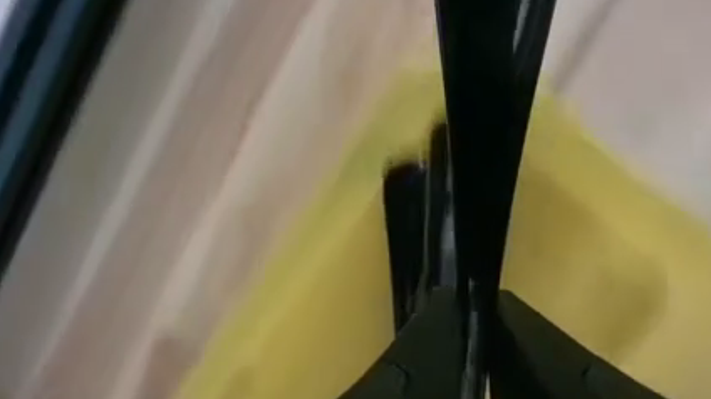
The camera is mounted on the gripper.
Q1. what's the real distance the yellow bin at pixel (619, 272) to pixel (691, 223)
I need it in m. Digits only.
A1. 0.030

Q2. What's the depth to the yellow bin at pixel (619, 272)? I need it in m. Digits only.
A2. 0.179

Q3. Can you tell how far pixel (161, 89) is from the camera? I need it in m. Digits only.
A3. 0.191

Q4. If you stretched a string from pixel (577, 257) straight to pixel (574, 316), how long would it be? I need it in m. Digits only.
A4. 0.021

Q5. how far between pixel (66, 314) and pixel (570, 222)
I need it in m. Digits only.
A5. 0.182

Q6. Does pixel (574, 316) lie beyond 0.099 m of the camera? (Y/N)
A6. Y.

